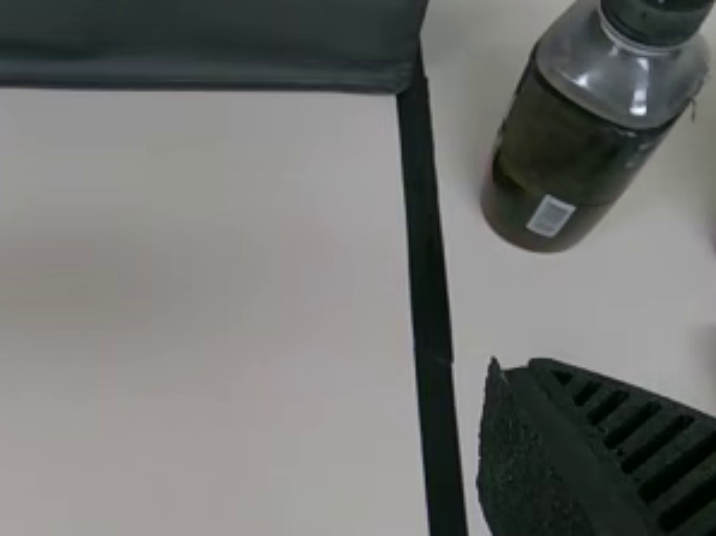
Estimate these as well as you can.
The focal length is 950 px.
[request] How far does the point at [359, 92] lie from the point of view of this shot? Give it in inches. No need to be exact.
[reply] 22
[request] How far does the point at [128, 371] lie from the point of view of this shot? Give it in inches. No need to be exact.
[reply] 18
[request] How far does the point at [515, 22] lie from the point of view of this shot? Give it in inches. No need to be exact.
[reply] 24
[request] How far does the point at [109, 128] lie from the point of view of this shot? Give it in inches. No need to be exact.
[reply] 21
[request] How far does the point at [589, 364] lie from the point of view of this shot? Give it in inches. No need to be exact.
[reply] 20
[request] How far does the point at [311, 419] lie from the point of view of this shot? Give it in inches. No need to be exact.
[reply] 18
